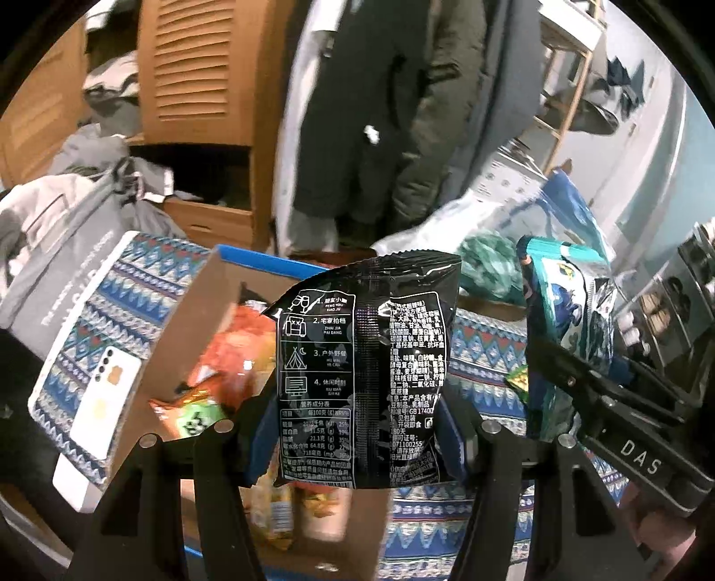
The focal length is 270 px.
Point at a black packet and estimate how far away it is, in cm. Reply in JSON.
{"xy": [363, 334], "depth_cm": 10.0}
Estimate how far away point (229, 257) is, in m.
0.304
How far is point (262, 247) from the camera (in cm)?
83.3
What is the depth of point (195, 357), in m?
0.278
